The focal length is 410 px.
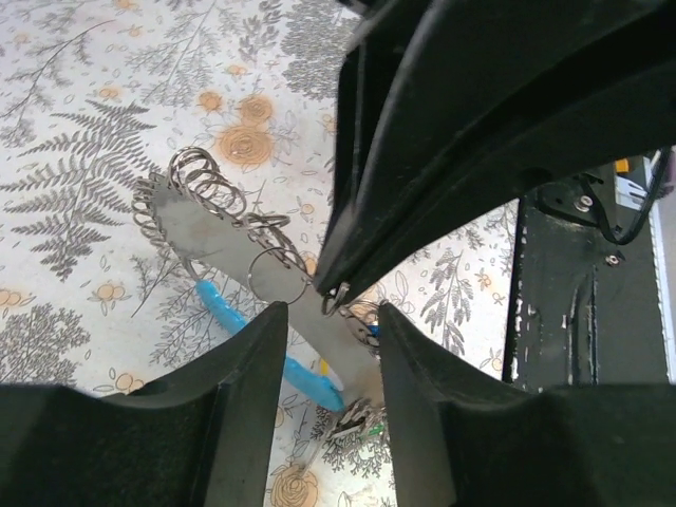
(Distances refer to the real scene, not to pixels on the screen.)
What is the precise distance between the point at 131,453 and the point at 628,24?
8.8 centimetres

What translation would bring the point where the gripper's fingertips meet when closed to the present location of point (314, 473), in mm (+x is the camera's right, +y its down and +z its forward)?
(-11, 105, 86)

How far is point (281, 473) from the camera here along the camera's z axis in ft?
0.76

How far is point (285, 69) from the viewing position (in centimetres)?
38.0

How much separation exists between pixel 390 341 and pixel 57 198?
281 mm

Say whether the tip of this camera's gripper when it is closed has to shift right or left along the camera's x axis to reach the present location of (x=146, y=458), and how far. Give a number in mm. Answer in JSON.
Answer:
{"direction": "left", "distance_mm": 19}

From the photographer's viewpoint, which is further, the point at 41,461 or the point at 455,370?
the point at 455,370

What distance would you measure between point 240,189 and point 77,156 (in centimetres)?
12.2

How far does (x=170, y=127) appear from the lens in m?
0.33

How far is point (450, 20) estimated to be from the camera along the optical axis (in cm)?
6.1

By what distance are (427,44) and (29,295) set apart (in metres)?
0.28

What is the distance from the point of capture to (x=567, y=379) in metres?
0.29

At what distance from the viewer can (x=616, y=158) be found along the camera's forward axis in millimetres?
77

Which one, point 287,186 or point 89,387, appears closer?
point 89,387

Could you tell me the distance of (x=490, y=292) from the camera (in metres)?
0.31

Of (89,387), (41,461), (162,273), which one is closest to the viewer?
(41,461)

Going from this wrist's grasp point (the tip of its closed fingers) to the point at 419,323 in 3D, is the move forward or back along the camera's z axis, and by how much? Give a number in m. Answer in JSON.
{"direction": "forward", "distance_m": 0.139}

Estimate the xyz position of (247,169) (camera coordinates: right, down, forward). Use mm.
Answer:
(-73, -70, 322)

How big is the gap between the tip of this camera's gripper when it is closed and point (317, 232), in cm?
16.3

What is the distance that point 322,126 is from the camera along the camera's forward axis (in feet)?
1.17

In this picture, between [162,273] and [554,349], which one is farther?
[554,349]

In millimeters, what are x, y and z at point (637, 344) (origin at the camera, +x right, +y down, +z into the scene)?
(223, 65, 305)

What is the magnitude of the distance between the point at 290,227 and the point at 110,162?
0.14m

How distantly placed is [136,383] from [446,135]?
23.4 cm

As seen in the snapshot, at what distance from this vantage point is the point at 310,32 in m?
0.41

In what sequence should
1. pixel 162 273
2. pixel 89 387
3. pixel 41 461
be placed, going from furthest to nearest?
pixel 162 273
pixel 89 387
pixel 41 461

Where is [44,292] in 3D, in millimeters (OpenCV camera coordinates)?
(-186, 21, 255)
